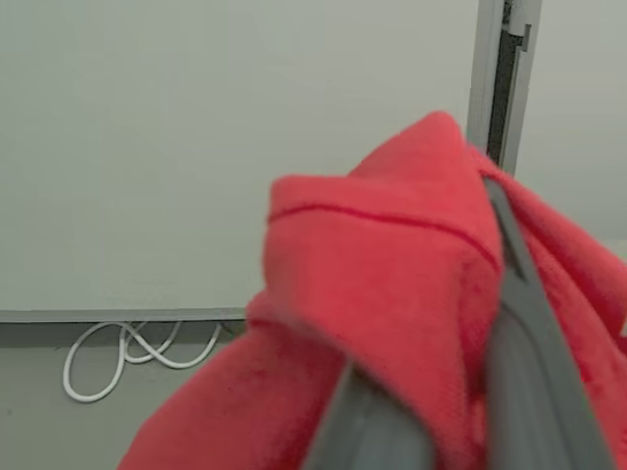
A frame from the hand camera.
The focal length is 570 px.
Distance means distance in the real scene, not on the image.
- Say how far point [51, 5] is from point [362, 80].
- 35 centimeters
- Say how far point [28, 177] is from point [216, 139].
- 24 centimeters
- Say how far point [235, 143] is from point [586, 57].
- 46 centimeters
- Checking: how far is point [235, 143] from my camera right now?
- 75 centimeters
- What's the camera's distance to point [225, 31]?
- 68 centimeters
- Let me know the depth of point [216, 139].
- 75 centimeters
